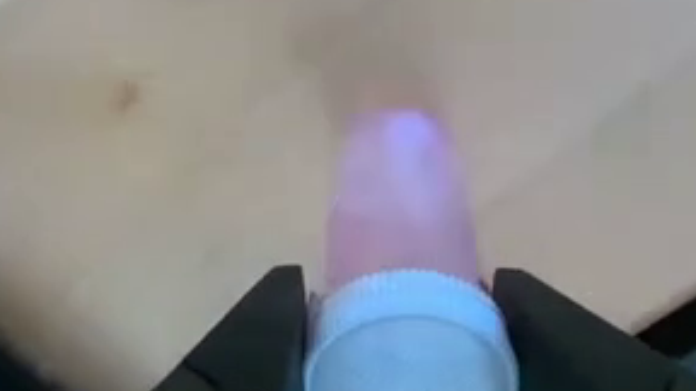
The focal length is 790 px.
the spot at pixel x=339, y=3 observed depth: 14.3cm.
the spot at pixel x=151, y=27 observed depth: 14.7cm.
the spot at pixel x=682, y=273 observed depth: 16.7cm.
the spot at pixel x=392, y=300 observed depth: 8.9cm.
the spot at pixel x=18, y=216 observed depth: 17.0cm.
the spot at pixel x=419, y=252 observed depth: 9.9cm.
distance camera to the spot at pixel x=315, y=252: 16.9cm.
